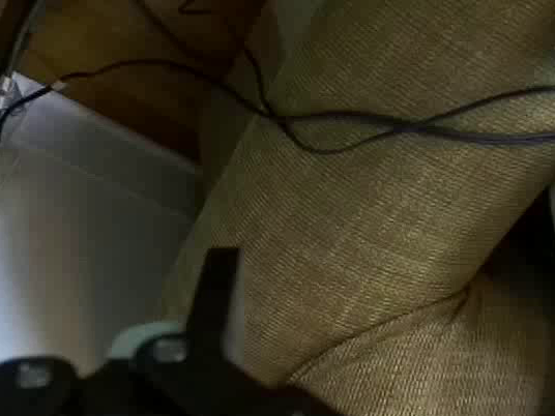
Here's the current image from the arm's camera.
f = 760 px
**Question:** Please tell me whether the point at (261, 334) or the point at (13, 69) is farther from the camera.
A) the point at (261, 334)
B) the point at (13, 69)
**Answer:** B) the point at (13, 69)

**Question:** What's the camera depth reading for the point at (338, 80)?
A) 32.8 cm
B) 54.2 cm
**Answer:** B) 54.2 cm

**Question:** Checking: how far is the point at (97, 268) from my camera right now?
A) 42.1 cm
B) 63.8 cm
C) 96.9 cm
**Answer:** C) 96.9 cm

**Question:** Need depth of the point at (430, 88) from the camera.
A) 162.1 cm
B) 91.6 cm
C) 51.7 cm
D) 29.2 cm
**Answer:** C) 51.7 cm

**Question:** Distance between the point at (338, 80) and the point at (13, 69) please
A) 41.2 cm
B) 122.4 cm
C) 71.1 cm
D) 23.9 cm
**Answer:** C) 71.1 cm

**Question:** Camera-to-point at (435, 221) range?
A) 33.1 cm
B) 56.6 cm
C) 11.3 cm
D) 19.3 cm
**Answer:** B) 56.6 cm

